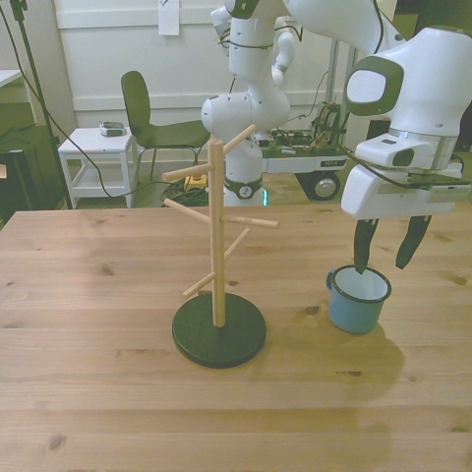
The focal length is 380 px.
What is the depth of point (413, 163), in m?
0.517
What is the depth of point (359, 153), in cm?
54.5
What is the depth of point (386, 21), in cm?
65.4
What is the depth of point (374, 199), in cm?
54.3
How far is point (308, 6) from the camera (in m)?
0.658
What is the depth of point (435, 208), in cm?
58.9
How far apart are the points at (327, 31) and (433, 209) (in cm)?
36.5
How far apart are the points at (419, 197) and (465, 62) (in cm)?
18.5
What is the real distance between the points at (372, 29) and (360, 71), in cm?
16.6
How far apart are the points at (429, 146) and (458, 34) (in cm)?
13.4
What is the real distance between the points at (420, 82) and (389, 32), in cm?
21.3
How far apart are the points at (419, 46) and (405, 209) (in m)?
0.222
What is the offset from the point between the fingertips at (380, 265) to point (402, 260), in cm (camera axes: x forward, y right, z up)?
0.5, 4.0, 0.8
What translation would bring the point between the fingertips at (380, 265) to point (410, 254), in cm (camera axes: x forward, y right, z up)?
-0.4, 4.8, 1.8
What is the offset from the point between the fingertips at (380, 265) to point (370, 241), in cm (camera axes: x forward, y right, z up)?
-4.5, -3.8, 4.0
